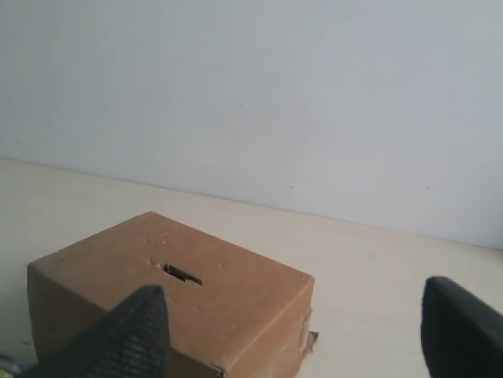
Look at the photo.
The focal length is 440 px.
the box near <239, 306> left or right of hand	Left.
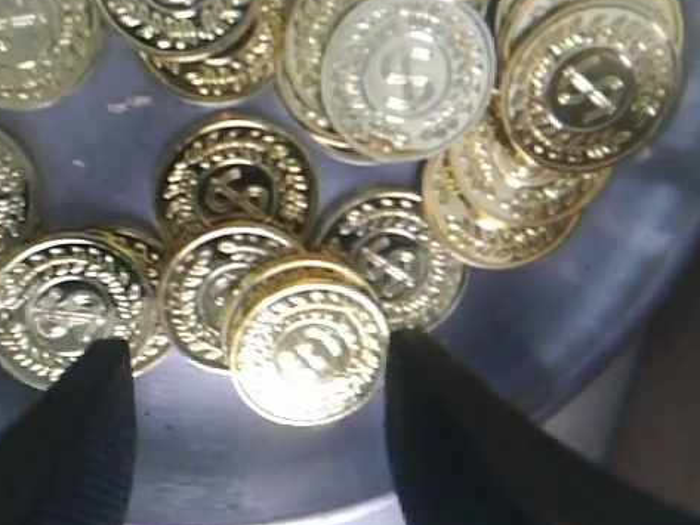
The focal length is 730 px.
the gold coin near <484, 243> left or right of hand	Right.
